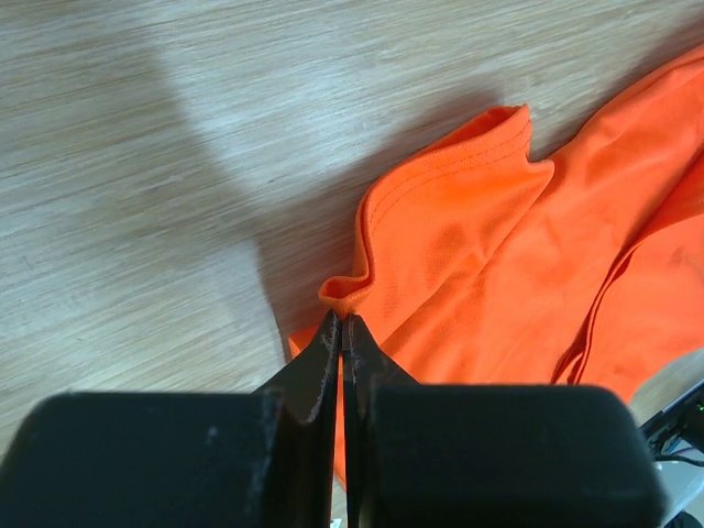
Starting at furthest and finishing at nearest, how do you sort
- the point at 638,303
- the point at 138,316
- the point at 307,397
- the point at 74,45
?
the point at 638,303
the point at 138,316
the point at 74,45
the point at 307,397

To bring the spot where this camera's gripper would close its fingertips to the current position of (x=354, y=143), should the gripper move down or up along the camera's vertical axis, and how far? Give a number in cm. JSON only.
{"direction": "up", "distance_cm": 6.7}

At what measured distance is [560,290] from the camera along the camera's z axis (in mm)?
283

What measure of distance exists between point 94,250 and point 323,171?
0.280 feet

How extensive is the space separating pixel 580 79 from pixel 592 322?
0.188 metres

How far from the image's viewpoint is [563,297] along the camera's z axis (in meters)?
0.291

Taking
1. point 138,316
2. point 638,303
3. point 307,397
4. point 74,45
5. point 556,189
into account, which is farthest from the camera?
point 638,303

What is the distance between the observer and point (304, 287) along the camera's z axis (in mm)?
190

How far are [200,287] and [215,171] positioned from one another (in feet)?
0.150

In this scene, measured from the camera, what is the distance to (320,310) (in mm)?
200

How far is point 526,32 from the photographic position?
18.6cm

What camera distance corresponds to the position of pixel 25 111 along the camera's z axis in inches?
4.62

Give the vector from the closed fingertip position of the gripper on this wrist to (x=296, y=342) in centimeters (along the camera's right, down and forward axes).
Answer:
(-2.2, 1.6, 4.4)

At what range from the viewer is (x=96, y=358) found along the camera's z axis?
0.518ft

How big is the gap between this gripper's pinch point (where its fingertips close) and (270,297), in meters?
0.047

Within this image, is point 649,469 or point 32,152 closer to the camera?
point 649,469

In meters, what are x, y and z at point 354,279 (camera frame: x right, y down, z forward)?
(0.001, 0.005, 0.158)

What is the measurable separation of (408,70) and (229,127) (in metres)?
0.073

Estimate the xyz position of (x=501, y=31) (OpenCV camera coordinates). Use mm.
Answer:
(62, -99, 180)

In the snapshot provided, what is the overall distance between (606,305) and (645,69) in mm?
168

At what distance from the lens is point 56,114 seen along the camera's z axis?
0.396 ft

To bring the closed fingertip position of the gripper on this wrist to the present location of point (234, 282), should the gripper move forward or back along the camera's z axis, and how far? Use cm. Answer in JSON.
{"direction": "forward", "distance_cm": 2.3}

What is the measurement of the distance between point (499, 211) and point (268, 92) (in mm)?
126

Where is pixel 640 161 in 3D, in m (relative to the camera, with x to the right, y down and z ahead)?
(0.169, -0.062, 0.251)

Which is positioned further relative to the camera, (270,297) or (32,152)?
(270,297)

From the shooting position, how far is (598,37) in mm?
209

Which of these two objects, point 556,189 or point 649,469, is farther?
point 556,189
